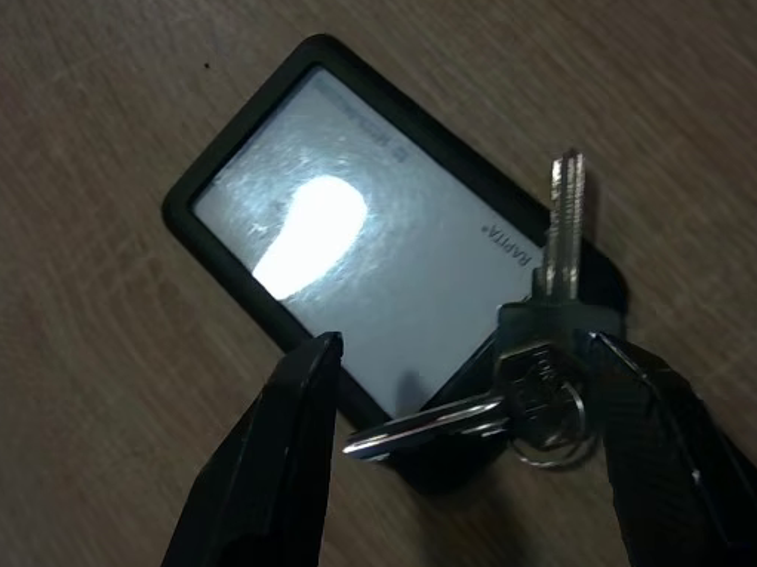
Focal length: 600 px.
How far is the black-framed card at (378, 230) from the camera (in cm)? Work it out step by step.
Actual span ≈ 6.7 cm
Edge pixels: (278, 343), (460, 140)
Span in pixels = sqrt((460 - 278)^2 + (343 - 140)^2) = 273 px
Distance from the camera = focal length * actual span / span in pixels = 600 * 6.7 / 273 = 14.7 cm
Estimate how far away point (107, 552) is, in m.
0.158
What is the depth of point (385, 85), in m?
0.154
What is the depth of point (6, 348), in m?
0.175
